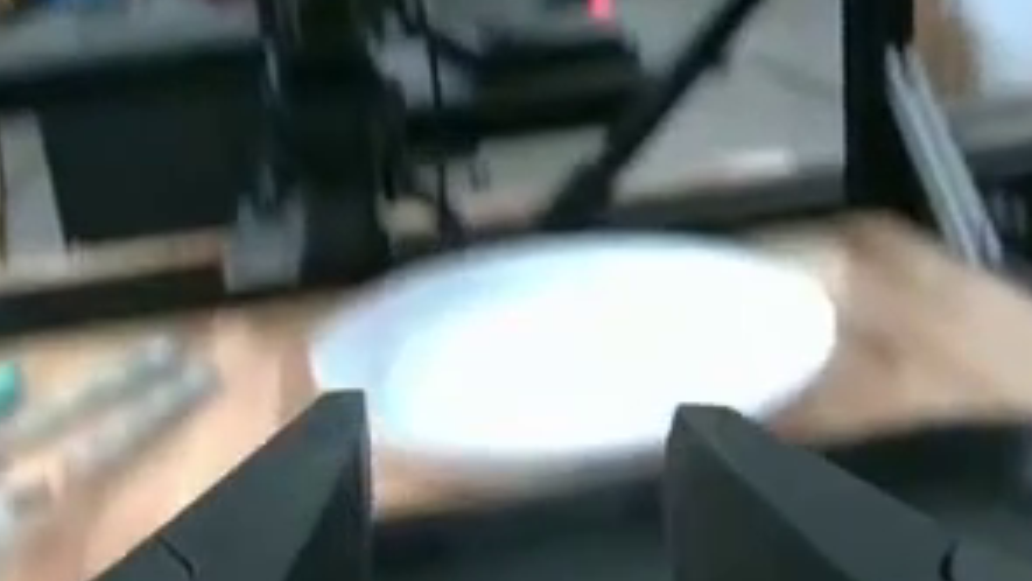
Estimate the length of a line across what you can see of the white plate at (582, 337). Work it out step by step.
True size ~ 25.9 cm
Edges: (321, 383), (839, 326)
Size in pixels = sqrt((839 - 321)**2 + (383 - 326)**2) = 521 px
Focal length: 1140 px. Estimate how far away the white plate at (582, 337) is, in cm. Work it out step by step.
Distance from the camera = focal length * true size / size in pixels = 1140 * 25.9 / 521 = 56.7 cm
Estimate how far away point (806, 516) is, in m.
0.078
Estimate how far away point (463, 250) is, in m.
0.768
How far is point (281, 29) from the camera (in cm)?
66.4
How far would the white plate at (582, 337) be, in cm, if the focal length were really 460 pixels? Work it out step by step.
Distance from the camera = focal length * true size / size in pixels = 460 * 25.9 / 521 = 22.9 cm
